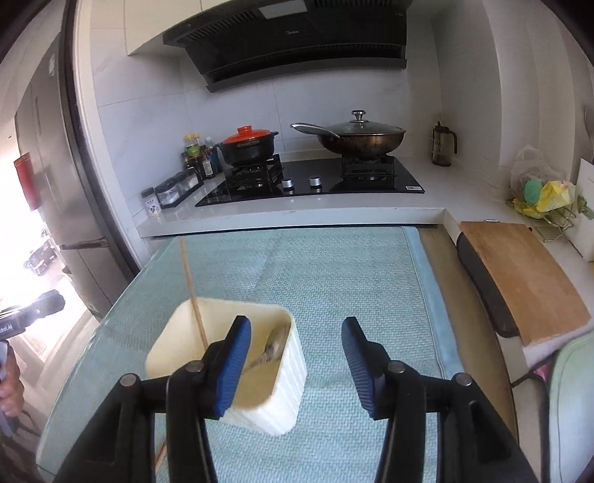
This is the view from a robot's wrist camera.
**Range to the spot at (461, 344)? Answer in a sentence.**
The camera is 28.3cm from the spot at (461, 344).

**depth of the spot at (321, 182)
Tell me briefly.**
76.0cm or so.

**When you look at this picture and think about how far things are from the camera, which would you say is nearer, the spot at (169, 419) or the spot at (343, 299)? Answer in a sentence.**
The spot at (169, 419) sits closer.

**between the spot at (104, 341) and the spot at (117, 148) which is further from camera
Answer in a sentence.**
The farther one is the spot at (117, 148).

**How far away from the viewer does the spot at (377, 279) sit? Tell me briefly.**
44.5cm from the camera.

**Give the 3D distance separating the spot at (169, 419) and the spot at (377, 279). Tell me briefly.**
roughly 44.6cm

**How distant is the spot at (461, 344) from the spot at (343, 299)? Tell me briefly.**
Close to 23.1cm.

